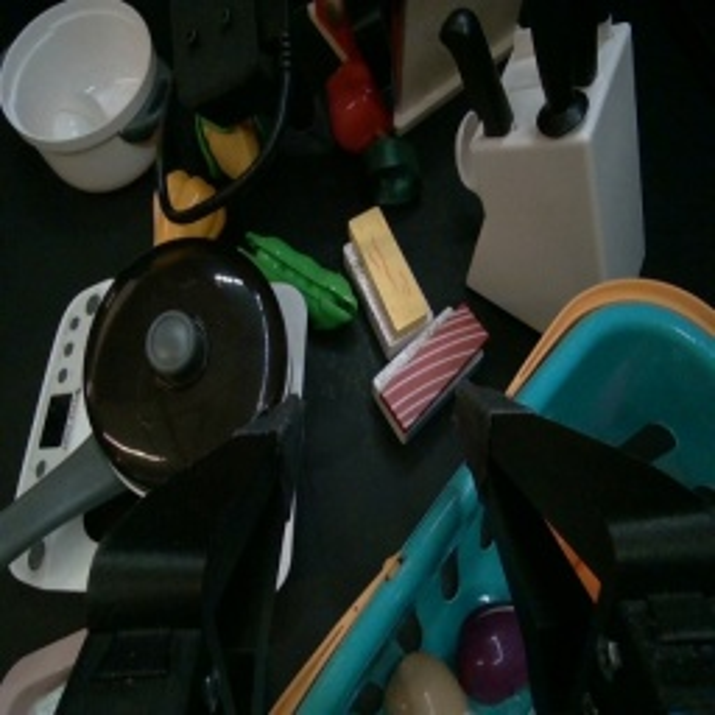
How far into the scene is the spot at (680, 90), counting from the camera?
39.3 cm
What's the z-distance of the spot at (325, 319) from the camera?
30.6 cm
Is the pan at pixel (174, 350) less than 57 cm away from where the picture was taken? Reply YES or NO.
YES
